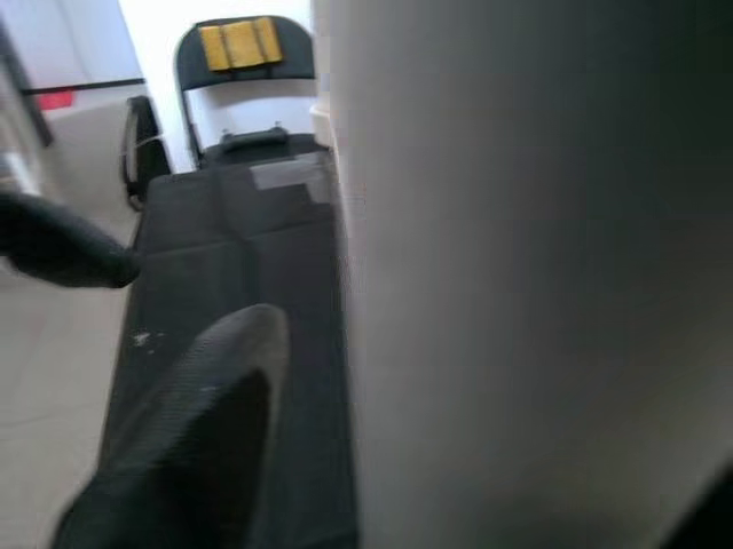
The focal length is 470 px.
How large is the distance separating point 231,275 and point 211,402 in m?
0.271

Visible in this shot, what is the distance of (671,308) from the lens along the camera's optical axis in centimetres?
5.2

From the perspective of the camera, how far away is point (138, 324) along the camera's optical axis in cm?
29.4

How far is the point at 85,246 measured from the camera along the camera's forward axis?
0.469 feet

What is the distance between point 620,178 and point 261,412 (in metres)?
0.061

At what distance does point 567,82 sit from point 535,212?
26 millimetres

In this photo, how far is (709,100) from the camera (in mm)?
60

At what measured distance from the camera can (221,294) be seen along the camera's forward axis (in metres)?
0.311

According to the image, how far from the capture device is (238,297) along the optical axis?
30.6 centimetres

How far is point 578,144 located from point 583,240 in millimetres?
11

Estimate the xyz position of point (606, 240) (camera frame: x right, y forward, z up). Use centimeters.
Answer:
(2.6, 5.2, 0.3)

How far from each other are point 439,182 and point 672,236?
26 mm

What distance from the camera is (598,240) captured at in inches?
2.04

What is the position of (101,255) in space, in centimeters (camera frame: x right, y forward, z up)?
(-8.3, 14.5, 0.5)

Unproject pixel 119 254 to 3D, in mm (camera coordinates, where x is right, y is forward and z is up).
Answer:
(-78, 147, 5)

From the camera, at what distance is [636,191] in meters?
0.049

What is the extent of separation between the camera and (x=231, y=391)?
70 mm
